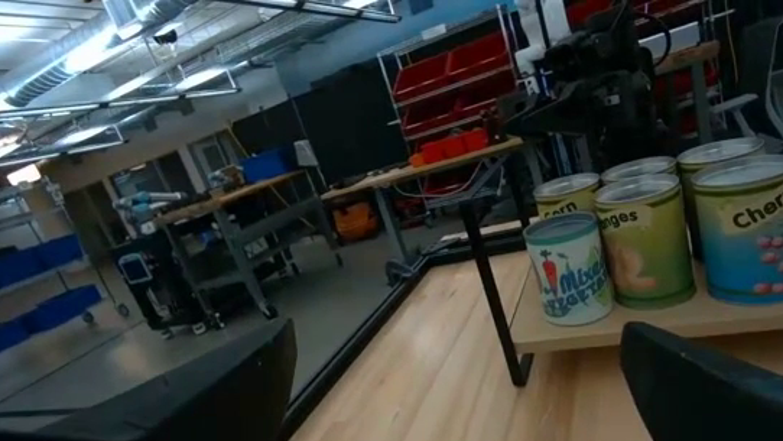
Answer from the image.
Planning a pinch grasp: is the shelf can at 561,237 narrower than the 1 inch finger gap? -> Nope
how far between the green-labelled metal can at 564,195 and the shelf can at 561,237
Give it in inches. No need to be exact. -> About 3 inches
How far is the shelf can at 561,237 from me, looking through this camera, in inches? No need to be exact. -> About 15 inches
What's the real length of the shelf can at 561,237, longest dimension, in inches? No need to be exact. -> About 4 inches
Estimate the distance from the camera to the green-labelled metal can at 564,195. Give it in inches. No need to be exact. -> About 18 inches
